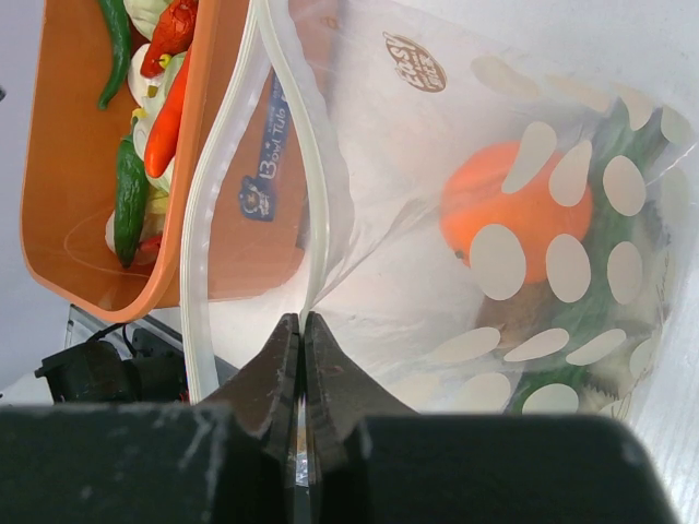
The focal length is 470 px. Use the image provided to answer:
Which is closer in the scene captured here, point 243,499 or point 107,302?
point 243,499

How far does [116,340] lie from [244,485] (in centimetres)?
67.0

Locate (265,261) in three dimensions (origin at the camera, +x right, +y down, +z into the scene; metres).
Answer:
(-0.071, 0.000, 0.394)

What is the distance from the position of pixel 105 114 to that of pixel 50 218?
0.428ft

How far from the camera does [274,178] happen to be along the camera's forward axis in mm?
376

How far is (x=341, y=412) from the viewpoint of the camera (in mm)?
74

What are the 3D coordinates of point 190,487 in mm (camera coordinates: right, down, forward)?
(-10, 14, 29)

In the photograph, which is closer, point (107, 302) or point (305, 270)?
point (107, 302)

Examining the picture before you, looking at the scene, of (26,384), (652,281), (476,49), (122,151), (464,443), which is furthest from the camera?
(26,384)

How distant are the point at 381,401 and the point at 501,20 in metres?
0.35

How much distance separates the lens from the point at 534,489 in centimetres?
3.1

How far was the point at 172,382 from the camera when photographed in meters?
0.52

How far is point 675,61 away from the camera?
29.4 cm

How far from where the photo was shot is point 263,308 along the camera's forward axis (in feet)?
1.56

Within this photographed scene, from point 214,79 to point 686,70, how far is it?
0.28m

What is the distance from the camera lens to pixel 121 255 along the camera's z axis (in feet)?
1.54

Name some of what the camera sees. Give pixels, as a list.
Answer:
- bag [367, 185]
- orange ball [509, 207]
- round brown logo [413, 62]

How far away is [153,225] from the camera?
442mm
